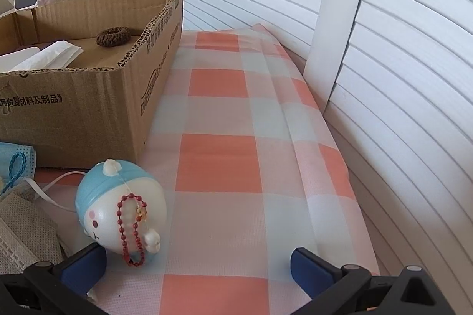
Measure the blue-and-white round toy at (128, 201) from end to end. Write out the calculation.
Real size ≈ 4.0 cm
Edge pixels: (100, 244), (148, 173)
Size in the image = √((148 − 100)² + (244 − 173)²) = 86 px
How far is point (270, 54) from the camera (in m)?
0.329
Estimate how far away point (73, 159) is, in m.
0.173
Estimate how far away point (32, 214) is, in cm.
13.4
